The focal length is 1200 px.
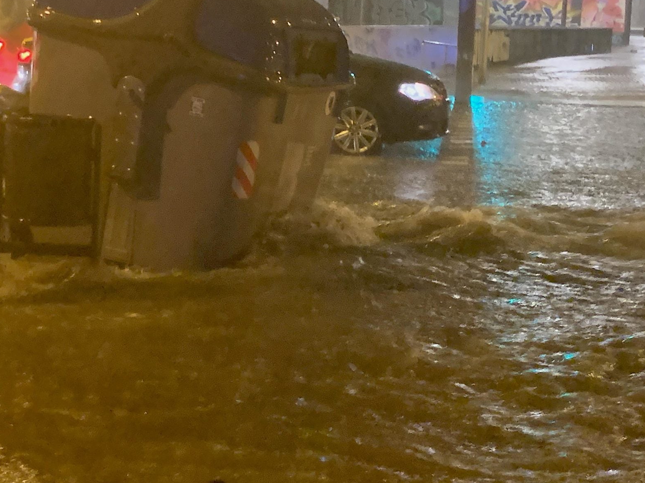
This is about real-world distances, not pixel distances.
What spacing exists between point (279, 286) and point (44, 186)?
152 cm

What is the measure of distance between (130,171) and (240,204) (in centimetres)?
70

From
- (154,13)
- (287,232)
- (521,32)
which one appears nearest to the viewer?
(154,13)

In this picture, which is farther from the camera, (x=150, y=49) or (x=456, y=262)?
(x=456, y=262)

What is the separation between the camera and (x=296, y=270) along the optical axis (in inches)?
300

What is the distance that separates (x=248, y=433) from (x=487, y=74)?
27474mm

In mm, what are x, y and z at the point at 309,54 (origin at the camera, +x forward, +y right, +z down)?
(7276, -78, -1140)

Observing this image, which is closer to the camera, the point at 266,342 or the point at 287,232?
the point at 266,342

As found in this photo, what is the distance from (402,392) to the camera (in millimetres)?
5559

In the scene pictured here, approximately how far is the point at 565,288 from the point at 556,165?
5.54 meters

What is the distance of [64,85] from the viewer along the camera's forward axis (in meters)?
6.82

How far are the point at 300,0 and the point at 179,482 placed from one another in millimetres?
3793

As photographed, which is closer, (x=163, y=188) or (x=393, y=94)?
(x=163, y=188)

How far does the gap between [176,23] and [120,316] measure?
5.36 ft

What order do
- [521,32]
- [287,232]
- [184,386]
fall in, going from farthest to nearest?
1. [521,32]
2. [287,232]
3. [184,386]

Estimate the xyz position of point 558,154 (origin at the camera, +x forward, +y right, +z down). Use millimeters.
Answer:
(13897, 2709, -999)

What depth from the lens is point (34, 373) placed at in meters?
5.62

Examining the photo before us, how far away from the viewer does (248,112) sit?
269 inches

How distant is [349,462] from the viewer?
15.4 feet

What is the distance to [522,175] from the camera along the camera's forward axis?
40.0ft

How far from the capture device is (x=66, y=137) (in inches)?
264

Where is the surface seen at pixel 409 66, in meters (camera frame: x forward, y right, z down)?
(13.23, 0.96, -1.93)

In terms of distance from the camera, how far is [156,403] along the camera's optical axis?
5.33m
